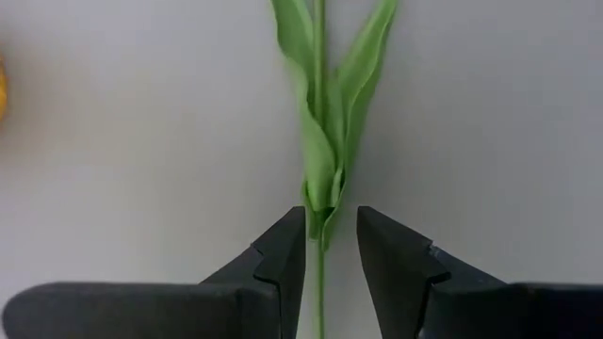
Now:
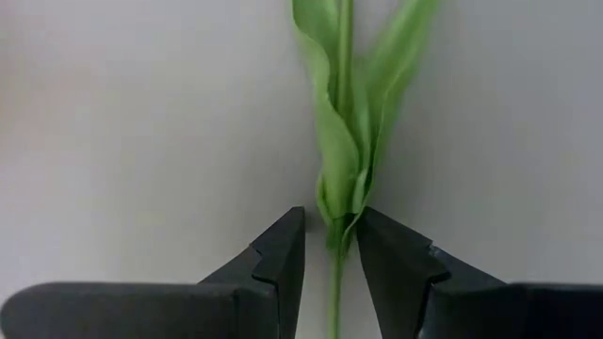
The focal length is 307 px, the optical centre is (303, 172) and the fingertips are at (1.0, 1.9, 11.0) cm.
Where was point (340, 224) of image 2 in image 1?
[320, 217]
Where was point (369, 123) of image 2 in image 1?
[343, 127]
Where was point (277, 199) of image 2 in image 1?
[270, 198]
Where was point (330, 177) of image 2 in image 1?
[310, 175]
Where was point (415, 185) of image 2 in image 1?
[389, 181]
